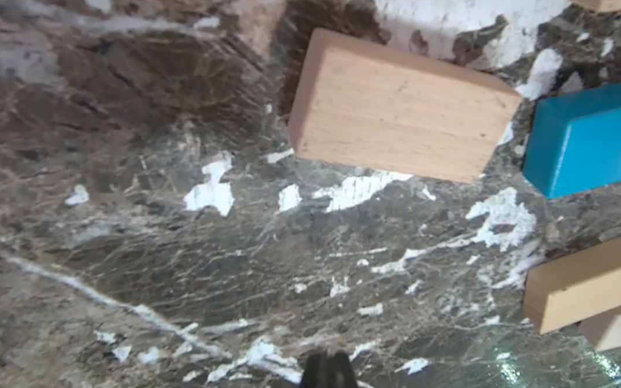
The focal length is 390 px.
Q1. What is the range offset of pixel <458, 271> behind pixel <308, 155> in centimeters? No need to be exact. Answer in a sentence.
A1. The gap is 7 cm.

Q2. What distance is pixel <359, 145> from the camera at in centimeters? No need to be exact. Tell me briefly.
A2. 10 cm, roughly.

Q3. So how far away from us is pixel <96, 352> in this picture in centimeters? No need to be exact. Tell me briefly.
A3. Estimated at 15 cm.

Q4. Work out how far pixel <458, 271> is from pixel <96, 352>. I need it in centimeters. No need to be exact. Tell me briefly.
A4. About 14 cm.

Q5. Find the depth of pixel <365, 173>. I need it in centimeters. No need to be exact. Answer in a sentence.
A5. Pixel <365, 173> sits about 13 cm away.

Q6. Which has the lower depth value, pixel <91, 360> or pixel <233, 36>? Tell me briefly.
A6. Looks like pixel <233, 36>.

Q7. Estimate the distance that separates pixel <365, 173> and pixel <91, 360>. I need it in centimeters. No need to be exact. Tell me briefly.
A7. Around 12 cm.

